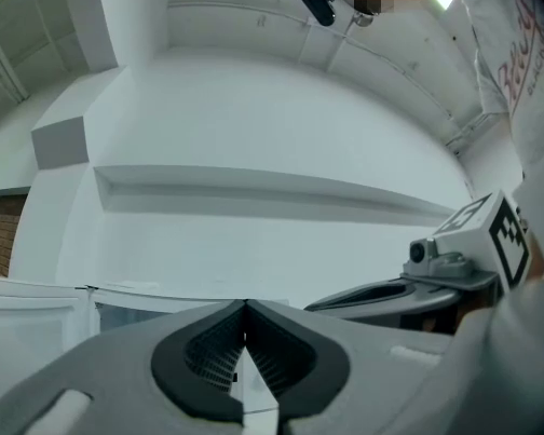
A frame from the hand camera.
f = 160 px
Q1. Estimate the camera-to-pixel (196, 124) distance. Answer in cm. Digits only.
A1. 67.8

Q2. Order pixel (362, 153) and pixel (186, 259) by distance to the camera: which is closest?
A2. pixel (186, 259)

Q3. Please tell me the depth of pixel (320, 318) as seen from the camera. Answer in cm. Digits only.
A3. 7.2

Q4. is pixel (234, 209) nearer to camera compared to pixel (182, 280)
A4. no

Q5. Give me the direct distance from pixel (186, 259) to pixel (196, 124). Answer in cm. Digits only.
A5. 63.9

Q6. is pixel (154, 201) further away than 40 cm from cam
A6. yes

